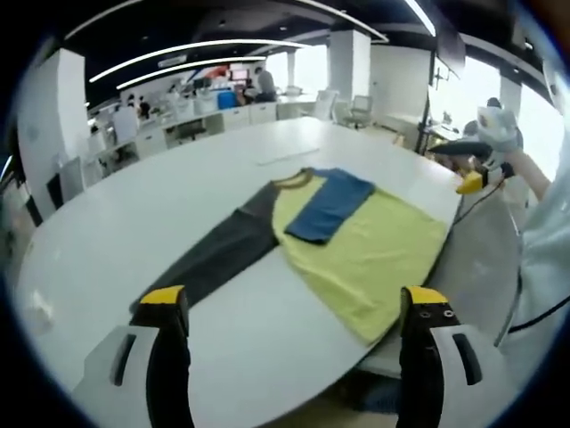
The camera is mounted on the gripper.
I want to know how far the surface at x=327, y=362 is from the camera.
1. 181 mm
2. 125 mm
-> 1
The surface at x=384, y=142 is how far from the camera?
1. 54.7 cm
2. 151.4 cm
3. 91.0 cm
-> 3
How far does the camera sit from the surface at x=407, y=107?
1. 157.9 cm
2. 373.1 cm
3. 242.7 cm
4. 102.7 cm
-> 2
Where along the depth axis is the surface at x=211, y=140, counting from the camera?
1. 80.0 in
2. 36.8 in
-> 2
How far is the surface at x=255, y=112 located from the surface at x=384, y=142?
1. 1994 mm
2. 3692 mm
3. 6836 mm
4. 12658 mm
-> 1
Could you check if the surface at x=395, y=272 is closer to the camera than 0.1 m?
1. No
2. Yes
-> 1
